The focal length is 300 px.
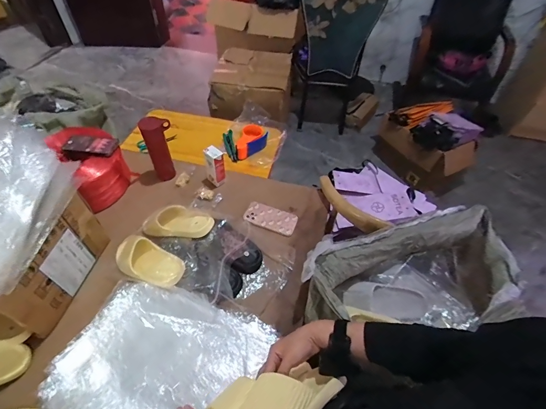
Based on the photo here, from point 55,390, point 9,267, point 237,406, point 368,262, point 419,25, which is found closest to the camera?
point 237,406

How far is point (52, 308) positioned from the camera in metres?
0.698

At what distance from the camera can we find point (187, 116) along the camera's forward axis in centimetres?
118.9

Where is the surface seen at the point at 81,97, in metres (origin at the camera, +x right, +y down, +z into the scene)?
(-0.766, -0.427, 1.218)

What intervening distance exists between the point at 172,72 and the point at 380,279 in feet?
7.257

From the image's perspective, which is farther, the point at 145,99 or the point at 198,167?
the point at 145,99

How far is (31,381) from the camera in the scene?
2.172ft

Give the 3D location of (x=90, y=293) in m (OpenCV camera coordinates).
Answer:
(-0.469, 0.228, 0.780)

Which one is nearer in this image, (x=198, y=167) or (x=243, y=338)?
(x=243, y=338)

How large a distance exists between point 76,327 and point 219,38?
201.3cm

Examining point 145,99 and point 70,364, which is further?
point 145,99

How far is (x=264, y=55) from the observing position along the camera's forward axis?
1.797 m

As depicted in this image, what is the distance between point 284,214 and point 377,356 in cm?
51.7

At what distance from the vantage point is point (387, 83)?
235.3 cm

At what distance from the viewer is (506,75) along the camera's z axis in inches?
67.25

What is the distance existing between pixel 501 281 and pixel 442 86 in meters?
1.586

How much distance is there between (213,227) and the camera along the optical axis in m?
0.807

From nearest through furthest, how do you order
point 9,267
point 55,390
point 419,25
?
point 9,267 → point 55,390 → point 419,25

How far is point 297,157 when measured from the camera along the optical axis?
6.160ft

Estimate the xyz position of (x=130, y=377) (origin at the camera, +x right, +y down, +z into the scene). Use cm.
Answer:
(-29.8, 36.4, 63.8)

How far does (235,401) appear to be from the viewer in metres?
0.502

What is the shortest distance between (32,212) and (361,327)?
25.74 inches

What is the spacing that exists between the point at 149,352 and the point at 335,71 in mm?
1655
